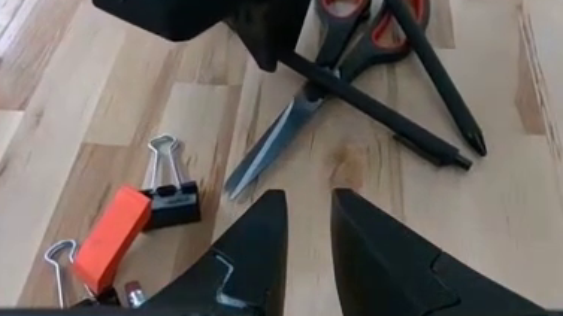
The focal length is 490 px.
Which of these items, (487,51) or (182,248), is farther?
(487,51)

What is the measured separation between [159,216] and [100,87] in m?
0.108

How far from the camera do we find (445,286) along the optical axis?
0.214 ft

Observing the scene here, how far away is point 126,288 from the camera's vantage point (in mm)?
238

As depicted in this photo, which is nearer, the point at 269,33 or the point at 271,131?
the point at 269,33

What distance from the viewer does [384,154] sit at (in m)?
0.274

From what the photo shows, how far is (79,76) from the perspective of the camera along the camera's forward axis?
31.0 cm

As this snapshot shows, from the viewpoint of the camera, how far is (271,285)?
2.62 inches

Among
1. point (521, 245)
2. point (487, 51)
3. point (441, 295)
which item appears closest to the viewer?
point (441, 295)

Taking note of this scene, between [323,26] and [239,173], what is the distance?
0.126 metres

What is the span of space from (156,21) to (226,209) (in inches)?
4.46

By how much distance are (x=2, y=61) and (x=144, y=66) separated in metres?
0.099

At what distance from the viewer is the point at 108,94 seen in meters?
0.301

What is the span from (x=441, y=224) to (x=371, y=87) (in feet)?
0.311

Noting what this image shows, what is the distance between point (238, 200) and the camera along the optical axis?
262 millimetres

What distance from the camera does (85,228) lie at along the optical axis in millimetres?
256

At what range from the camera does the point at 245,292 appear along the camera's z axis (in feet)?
0.207

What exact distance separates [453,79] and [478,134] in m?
0.047

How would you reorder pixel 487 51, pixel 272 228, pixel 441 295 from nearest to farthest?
pixel 441 295 → pixel 272 228 → pixel 487 51

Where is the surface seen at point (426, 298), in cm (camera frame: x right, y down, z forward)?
(1.8, 1.8, 6.2)

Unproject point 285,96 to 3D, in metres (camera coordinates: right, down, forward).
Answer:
(0.003, -0.038, 0.297)

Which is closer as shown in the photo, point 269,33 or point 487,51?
point 269,33

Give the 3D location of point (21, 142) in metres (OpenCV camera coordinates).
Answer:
(-0.155, -0.009, 0.285)
